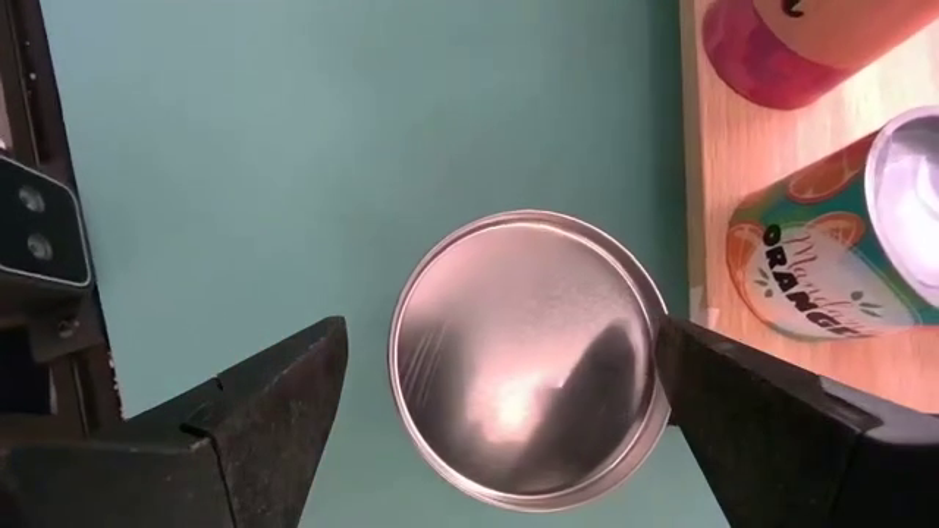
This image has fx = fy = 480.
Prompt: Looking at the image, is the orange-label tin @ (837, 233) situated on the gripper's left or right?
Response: right

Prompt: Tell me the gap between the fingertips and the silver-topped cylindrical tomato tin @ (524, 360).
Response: 0.9cm

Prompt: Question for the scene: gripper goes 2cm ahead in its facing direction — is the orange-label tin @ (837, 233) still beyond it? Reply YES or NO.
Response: YES

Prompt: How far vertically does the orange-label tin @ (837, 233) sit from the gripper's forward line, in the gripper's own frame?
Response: up 1.6cm

